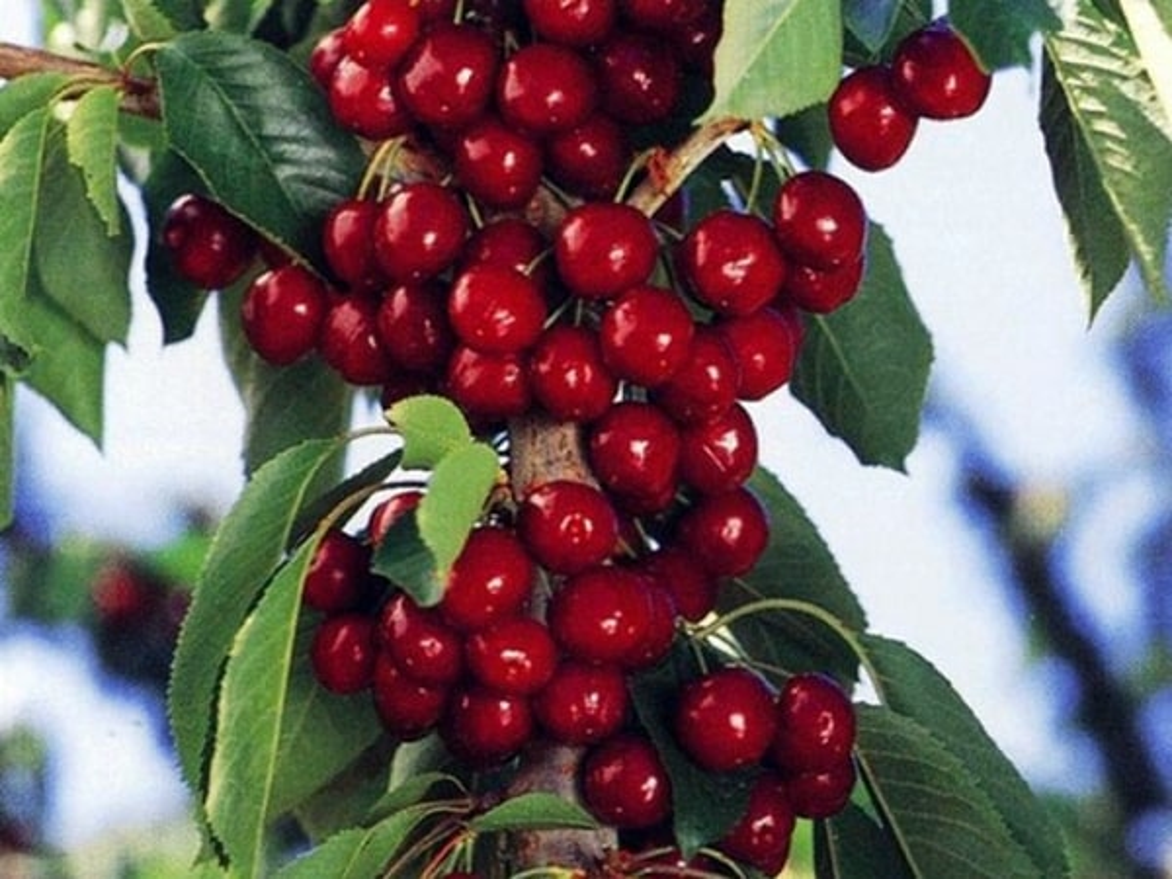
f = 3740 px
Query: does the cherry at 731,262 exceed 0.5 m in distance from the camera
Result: Yes
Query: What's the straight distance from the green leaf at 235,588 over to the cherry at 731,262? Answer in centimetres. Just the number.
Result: 13.2
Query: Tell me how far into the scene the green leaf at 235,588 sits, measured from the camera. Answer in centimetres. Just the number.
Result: 83.0
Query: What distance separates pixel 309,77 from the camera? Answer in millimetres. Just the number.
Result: 871
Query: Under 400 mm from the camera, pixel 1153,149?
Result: No
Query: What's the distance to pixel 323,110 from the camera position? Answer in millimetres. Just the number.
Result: 862
